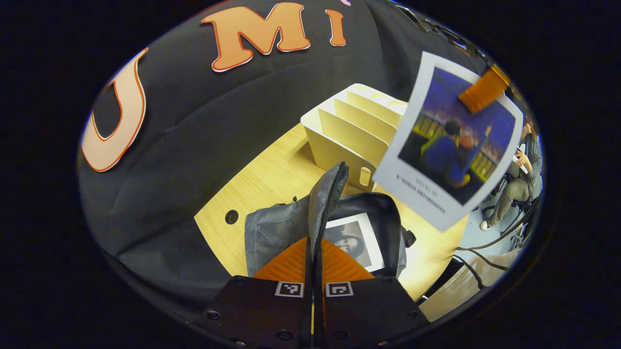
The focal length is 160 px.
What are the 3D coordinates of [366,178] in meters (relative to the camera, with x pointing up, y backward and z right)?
(0.000, -0.420, 0.159)

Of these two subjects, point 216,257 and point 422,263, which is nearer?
point 422,263

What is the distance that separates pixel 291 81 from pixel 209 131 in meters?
0.357

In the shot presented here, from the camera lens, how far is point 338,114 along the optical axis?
0.478 m

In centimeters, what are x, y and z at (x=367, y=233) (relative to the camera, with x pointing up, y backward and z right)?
(-15.8, -34.9, 14.6)

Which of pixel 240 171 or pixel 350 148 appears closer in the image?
pixel 350 148

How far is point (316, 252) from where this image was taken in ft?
0.364

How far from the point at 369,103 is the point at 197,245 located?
3.029 feet

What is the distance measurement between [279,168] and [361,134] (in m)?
0.314

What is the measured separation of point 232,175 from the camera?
0.554 metres

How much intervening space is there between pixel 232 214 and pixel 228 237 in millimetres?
93

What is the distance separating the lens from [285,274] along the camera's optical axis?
0.266 feet

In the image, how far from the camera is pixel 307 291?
0.064 m

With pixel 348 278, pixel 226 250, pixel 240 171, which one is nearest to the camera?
pixel 348 278

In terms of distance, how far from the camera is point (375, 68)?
2.076ft

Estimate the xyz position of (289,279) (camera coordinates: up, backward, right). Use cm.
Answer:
(-7.1, -7.5, -1.2)

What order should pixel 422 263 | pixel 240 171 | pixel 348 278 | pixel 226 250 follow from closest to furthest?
pixel 348 278, pixel 422 263, pixel 226 250, pixel 240 171

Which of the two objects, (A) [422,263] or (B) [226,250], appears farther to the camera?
(B) [226,250]

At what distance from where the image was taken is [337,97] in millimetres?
451

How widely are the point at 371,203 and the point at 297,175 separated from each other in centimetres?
26.8

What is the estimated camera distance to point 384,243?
1.064 feet

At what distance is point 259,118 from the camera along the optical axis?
48.6 cm

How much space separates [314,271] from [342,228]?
29.4 centimetres
